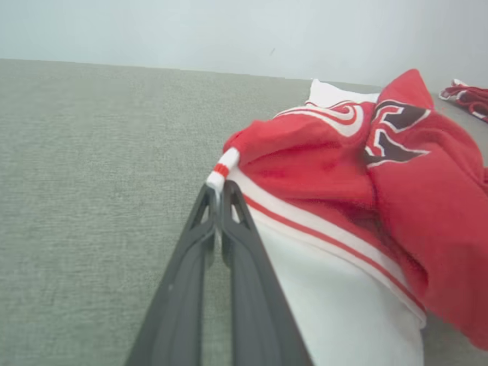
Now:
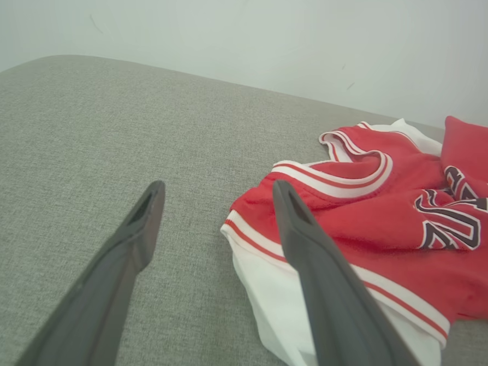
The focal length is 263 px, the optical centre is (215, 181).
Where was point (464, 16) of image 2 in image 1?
out of view
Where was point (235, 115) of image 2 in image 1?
[128, 112]
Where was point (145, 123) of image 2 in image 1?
out of view
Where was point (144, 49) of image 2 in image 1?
[23, 40]
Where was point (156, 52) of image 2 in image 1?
[40, 41]
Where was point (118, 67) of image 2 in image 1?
out of view
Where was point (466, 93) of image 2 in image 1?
[386, 44]
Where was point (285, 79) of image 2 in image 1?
[201, 53]
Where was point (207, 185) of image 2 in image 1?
[81, 230]
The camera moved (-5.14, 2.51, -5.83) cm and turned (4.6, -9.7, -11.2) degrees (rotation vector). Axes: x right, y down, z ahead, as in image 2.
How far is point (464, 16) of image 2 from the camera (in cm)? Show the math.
Same point in image 1: out of view, so can't triangulate
Depth by eye: about 49.4 cm
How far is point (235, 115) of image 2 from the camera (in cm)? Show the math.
Same point in image 1: (128, 112)
Lens distortion: small
With the camera's turn undone = (128, 112) rotated by (-4.6, 9.7, 11.2) degrees = (188, 126)
Shift in x = 188 - 235 = -47 px
Pixels from centre = 188 - 215 = -27 px
Depth = (focal length * move right - pixels from centre * move ahead) / shift = (263 * (-5.14) - (-27) * (-5.83)) / (-47) = (-1351.82 - 157.41) / (-47) = -1509.23 / (-47) = 32.1 cm
